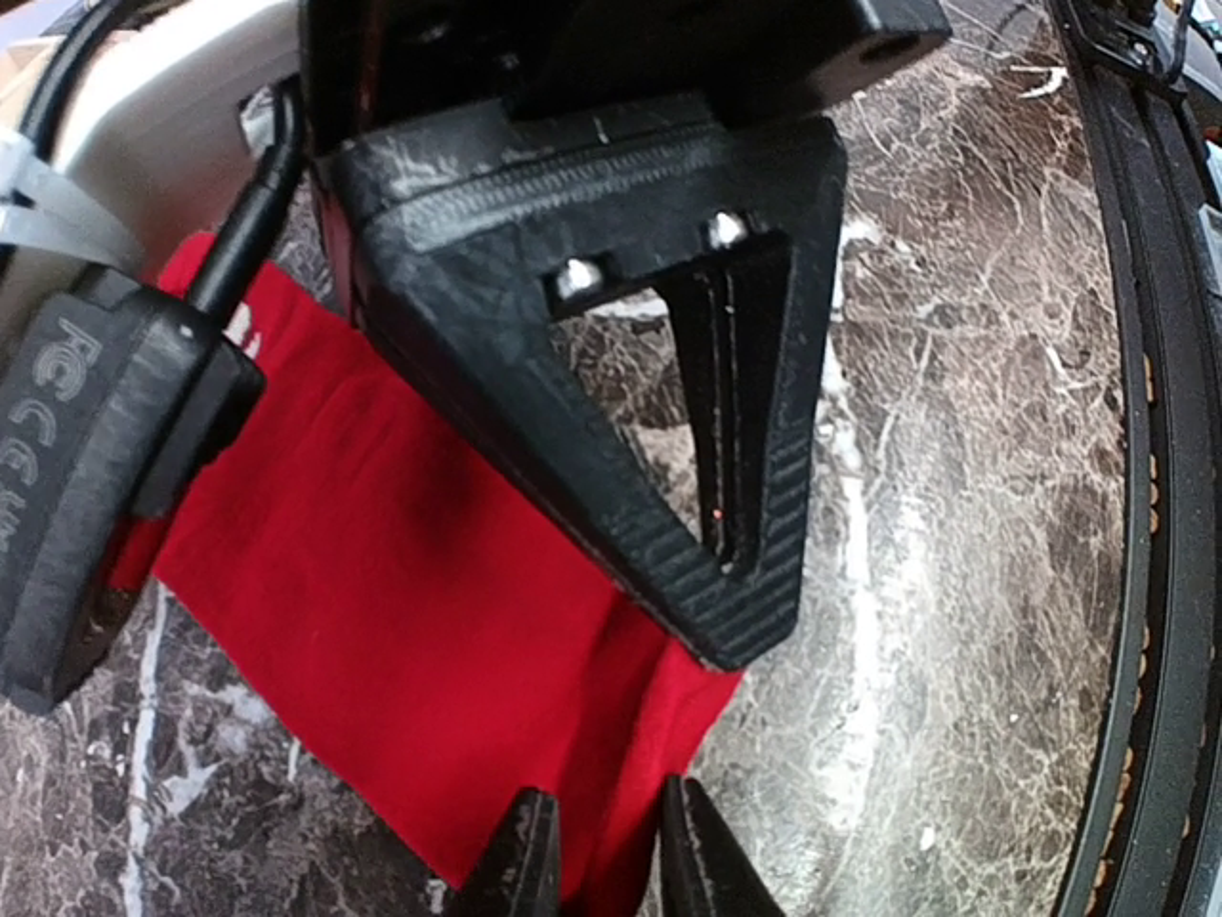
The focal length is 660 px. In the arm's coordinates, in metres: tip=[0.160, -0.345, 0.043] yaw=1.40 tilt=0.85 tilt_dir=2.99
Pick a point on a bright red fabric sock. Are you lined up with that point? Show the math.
Bright red fabric sock: pixel (417, 621)
Going straight down, the gripper lands at: (609, 803)
Gap right in the picture ≈ -0.040 m
Gap up in the picture ≈ 0.034 m
Picture right, in the arm's axes = (cos(yaw), sin(yaw)) = (cos(1.40), sin(1.40)) = (0.170, 0.985)
Picture up, in the arm's axes = (-sin(yaw), cos(yaw)) = (-0.985, 0.170)
Move = gap right * picture right + gap up * picture up = -0.040 * (0.170, 0.985) + 0.034 * (-0.985, 0.170) = (-0.040, -0.034) m
Goal = tip + move = (0.160, -0.345) + (-0.040, -0.034) = (0.120, -0.379) m
Distance to move = sqrt((-0.040)^2 + (-0.034)^2) = 0.052 m
Lined up (within 0.02 m)? 0.052 >= 0.02, so no
